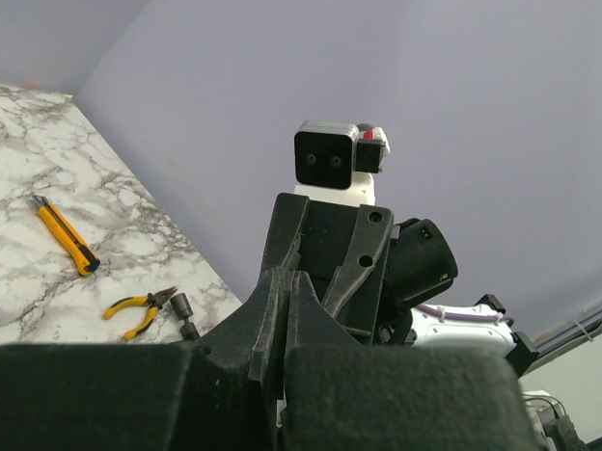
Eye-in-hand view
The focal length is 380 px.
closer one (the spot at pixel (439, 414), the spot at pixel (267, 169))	the spot at pixel (439, 414)
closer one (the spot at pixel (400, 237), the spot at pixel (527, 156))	the spot at pixel (400, 237)
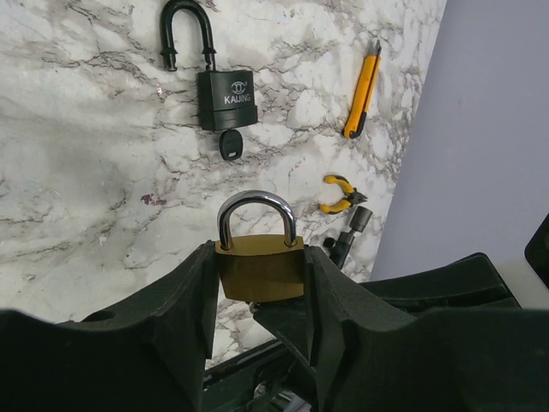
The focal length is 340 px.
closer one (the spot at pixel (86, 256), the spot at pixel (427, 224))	the spot at pixel (86, 256)
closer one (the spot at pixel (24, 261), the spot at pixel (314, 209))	the spot at pixel (24, 261)
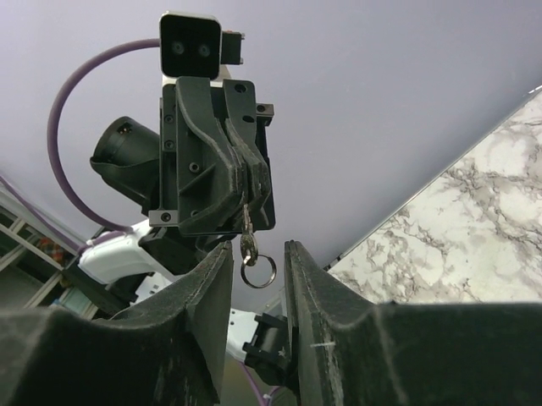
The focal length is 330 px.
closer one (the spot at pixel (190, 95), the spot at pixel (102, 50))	the spot at pixel (190, 95)
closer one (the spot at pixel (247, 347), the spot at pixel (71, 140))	the spot at pixel (247, 347)
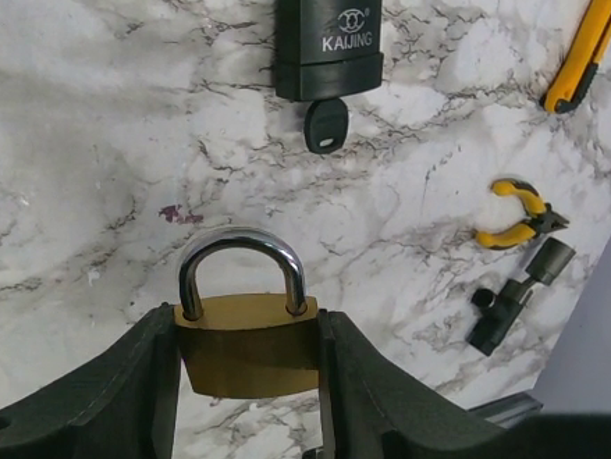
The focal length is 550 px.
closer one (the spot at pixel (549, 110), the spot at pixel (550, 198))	the spot at pixel (549, 110)
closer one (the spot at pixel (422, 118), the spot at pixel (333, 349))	the spot at pixel (333, 349)
